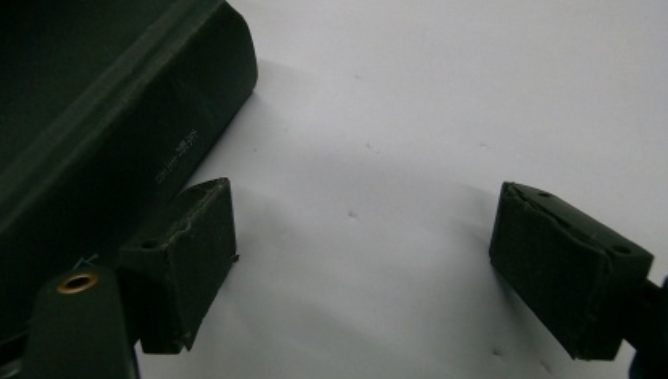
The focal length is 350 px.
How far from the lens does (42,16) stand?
0.304ft

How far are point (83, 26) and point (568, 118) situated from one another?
15.5 centimetres

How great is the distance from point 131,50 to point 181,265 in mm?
58

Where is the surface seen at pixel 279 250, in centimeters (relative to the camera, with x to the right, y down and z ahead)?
(-1.6, 1.8, 10.3)

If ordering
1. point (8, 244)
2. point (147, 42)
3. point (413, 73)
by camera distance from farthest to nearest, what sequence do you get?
point (413, 73) > point (147, 42) > point (8, 244)

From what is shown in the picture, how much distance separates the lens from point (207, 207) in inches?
2.95

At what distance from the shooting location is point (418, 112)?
4.99 inches

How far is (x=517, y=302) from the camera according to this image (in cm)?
9.8

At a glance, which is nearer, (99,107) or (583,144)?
(99,107)

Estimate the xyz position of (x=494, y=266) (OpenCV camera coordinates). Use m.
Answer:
(0.046, 0.022, 0.101)

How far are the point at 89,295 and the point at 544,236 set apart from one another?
8.4cm

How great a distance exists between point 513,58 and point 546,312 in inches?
4.20

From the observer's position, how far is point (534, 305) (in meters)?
0.08

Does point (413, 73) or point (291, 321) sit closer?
point (291, 321)

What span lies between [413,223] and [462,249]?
0.052ft

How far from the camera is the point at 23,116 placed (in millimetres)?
76

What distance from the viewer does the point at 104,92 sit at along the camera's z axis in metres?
0.08

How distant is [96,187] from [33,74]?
0.03 metres

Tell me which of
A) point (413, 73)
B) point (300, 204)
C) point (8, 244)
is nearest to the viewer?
point (8, 244)

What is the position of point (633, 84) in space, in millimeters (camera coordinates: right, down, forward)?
(115, -40, 134)

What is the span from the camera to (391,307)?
0.316 feet

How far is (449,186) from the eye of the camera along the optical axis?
11.3 centimetres
